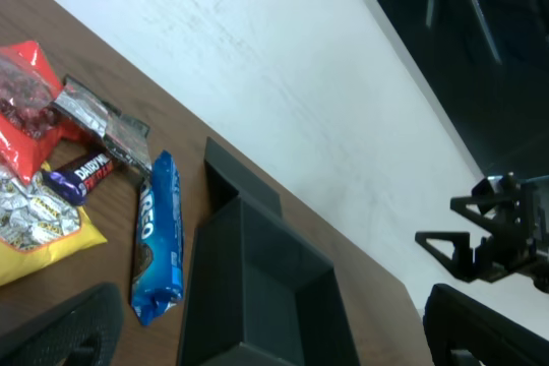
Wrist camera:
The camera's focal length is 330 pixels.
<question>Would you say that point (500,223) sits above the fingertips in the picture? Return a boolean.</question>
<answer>True.</answer>
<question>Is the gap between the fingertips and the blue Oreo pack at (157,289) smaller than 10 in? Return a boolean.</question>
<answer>true</answer>
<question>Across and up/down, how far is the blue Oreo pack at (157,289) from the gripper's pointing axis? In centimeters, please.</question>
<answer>It's 9.6 cm left and 13.0 cm down.</answer>
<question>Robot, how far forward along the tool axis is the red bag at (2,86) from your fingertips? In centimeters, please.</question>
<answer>The red bag at (2,86) is 18.7 cm ahead.</answer>
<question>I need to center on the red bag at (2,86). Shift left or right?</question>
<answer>That's left.</answer>
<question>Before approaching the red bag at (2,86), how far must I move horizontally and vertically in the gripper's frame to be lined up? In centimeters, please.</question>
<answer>Go 20.6 cm left and 2.9 cm up.</answer>
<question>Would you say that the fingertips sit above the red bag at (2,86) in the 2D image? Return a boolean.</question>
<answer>False.</answer>
